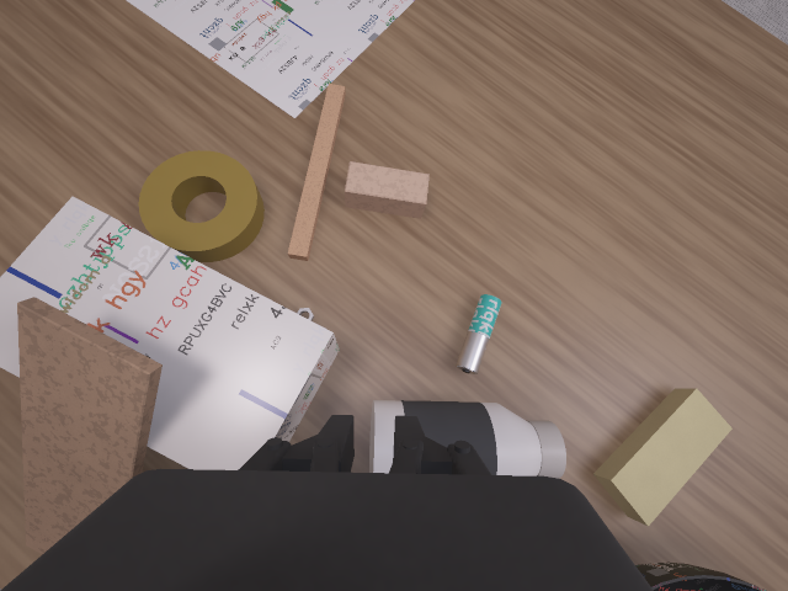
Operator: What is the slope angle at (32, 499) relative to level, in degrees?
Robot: 41
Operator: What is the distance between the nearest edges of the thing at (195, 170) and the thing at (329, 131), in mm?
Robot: 23
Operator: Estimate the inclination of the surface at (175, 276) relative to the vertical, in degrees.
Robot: 90
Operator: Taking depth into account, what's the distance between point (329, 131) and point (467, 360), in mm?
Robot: 184
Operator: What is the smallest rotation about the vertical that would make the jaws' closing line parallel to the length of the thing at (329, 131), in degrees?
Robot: 82
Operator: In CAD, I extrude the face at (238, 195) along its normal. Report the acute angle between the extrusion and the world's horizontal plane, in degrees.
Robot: 90
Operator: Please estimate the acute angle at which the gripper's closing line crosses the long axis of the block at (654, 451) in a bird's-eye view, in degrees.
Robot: 38
